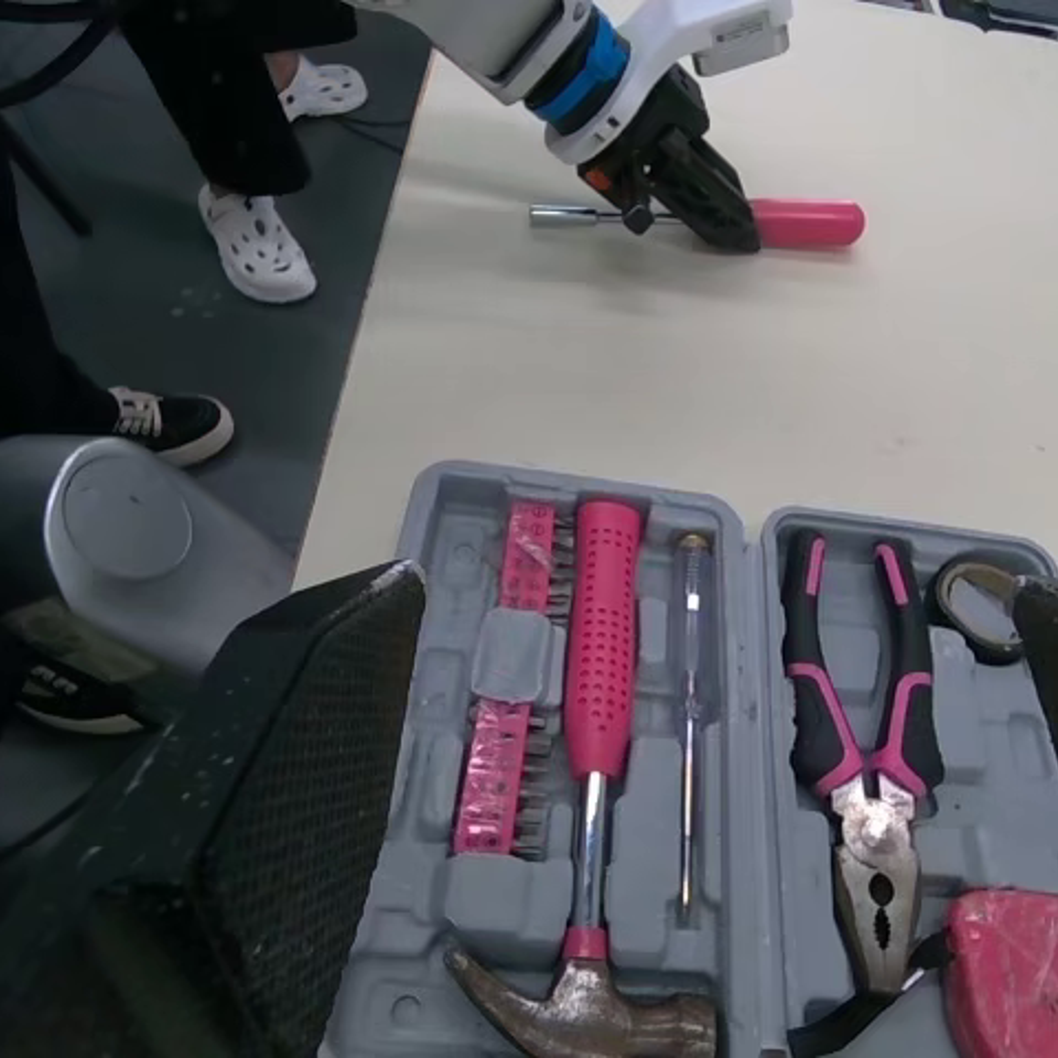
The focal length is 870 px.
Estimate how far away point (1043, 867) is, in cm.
26.9
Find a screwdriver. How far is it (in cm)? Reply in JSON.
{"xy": [792, 221], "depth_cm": 44.2}
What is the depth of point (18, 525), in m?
0.335
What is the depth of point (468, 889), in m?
0.235
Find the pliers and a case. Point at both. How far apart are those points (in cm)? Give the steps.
Pliers: at (869, 792), depth ≈ 27.4 cm
Case: at (761, 946), depth ≈ 23.8 cm
Difference across the image ≈ 5.0 cm
Depth difference = 27.4 − 23.8 = 3.6 cm
Straight-line distance = √(difference across the image² + depth difference²) = √(5.0² + 3.6²) = 6.2 cm
